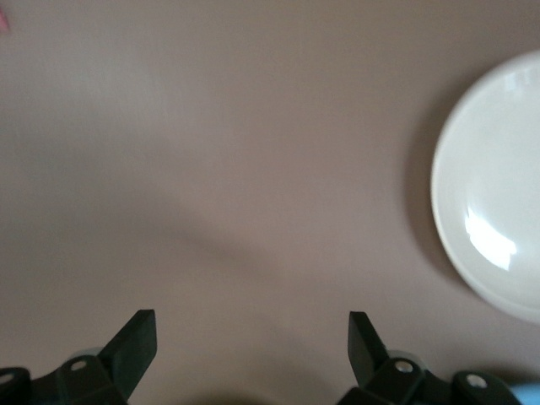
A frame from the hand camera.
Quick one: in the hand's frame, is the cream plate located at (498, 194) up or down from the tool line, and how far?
2.5 inches up in the wrist view.

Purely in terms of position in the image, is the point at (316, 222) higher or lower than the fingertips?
The point at (316, 222) is higher in the image.

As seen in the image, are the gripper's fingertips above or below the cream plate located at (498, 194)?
The gripper's fingertips appear below the cream plate located at (498, 194) in the image.

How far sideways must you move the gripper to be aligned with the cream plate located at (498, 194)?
7.5 inches to the right or so.

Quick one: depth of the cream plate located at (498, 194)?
Looks like 10.2 inches.

